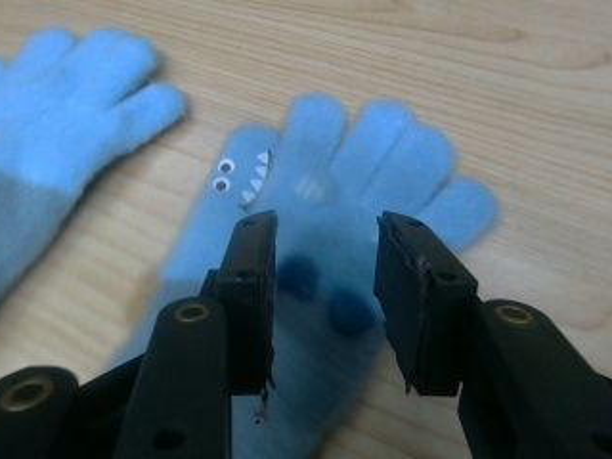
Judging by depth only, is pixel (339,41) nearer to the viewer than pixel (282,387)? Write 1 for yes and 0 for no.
0
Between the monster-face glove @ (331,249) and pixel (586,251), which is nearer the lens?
The monster-face glove @ (331,249)
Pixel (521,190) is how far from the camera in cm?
~14.3 cm
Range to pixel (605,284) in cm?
~13.1 cm
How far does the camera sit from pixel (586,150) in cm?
~14.9 cm
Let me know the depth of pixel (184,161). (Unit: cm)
~14.5 cm
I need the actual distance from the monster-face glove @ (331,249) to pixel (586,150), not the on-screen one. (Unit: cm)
~10.9 cm
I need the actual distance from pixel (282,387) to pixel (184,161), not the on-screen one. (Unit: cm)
~8.8 cm
